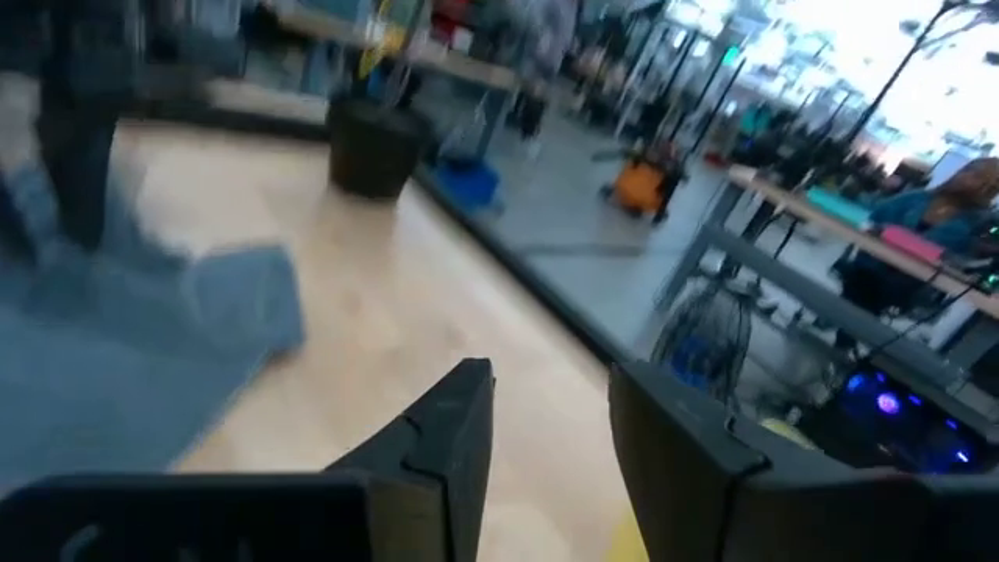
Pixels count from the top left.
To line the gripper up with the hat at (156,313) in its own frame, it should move 18 centimeters to the left and 4 centimeters down.
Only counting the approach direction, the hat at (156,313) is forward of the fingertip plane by 13 centimeters.
